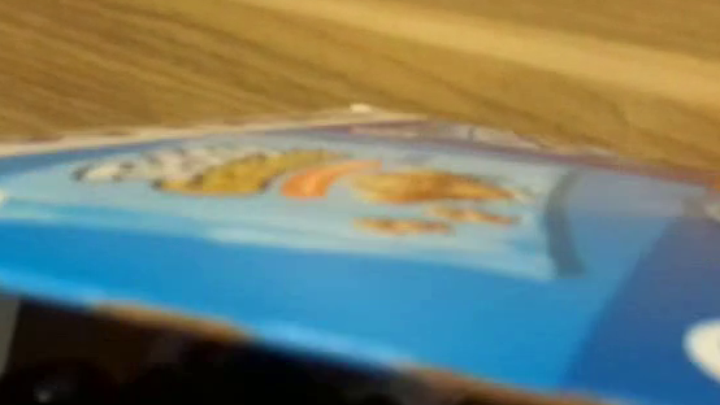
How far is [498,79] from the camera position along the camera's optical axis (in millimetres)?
294

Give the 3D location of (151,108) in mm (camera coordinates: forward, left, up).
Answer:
(351, 76, 35)

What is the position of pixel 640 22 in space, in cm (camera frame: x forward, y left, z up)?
(27.3, -8.2, 5.3)

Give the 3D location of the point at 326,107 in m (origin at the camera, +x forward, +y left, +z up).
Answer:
(0.321, 0.011, 0.032)

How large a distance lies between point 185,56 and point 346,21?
6.6 cm

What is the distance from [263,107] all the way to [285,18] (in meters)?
0.032

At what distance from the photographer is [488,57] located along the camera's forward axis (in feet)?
0.966

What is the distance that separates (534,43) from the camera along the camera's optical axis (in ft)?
0.944

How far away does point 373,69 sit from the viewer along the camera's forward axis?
1.024ft

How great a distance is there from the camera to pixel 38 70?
14.71 inches

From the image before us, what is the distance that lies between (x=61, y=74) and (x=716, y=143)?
24.1 cm

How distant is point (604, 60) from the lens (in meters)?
0.279

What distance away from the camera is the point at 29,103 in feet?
1.238

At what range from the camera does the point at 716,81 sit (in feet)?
0.872

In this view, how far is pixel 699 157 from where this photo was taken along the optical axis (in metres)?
0.270
